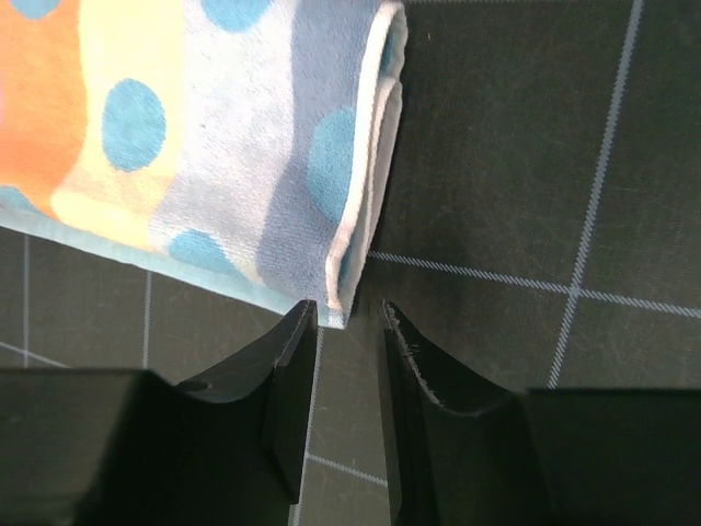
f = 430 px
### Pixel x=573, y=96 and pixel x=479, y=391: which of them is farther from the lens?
Pixel x=573, y=96

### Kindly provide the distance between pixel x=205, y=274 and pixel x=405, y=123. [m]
0.118 m

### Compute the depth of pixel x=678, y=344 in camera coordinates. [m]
0.157 m

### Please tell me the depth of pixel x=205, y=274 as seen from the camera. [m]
0.209 m

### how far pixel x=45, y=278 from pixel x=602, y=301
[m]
0.315 m

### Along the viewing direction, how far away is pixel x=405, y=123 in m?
0.184 m

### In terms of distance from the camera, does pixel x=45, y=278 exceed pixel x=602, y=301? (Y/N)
Y

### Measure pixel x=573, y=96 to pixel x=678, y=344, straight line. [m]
0.100 m

